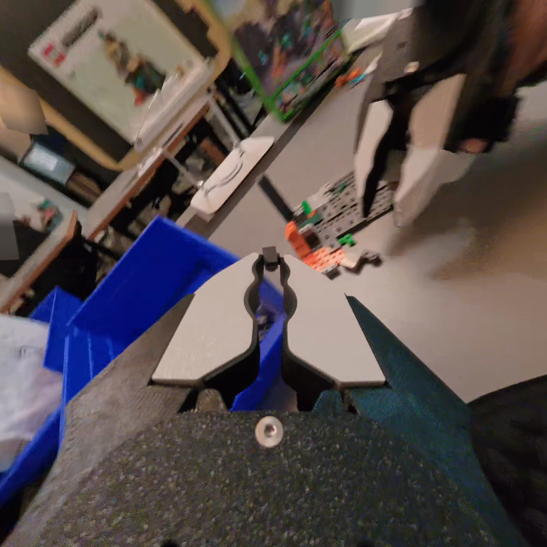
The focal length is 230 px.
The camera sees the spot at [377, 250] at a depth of 237 mm.
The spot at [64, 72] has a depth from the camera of 374 mm.
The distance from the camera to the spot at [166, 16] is 396 mm.
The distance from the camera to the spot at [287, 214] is 332 mm.
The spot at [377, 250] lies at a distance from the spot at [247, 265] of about 174 mm.
